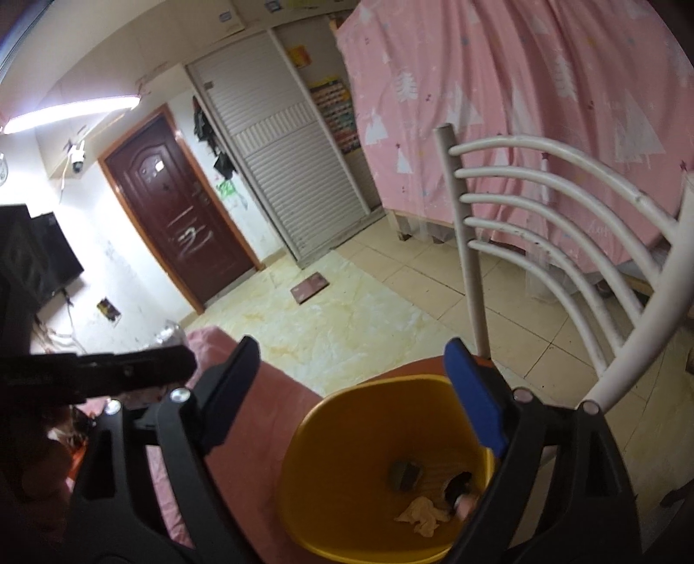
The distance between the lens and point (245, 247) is 2.51 m.
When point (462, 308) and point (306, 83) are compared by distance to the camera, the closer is point (462, 308).
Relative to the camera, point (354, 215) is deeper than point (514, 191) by 1.41 m.
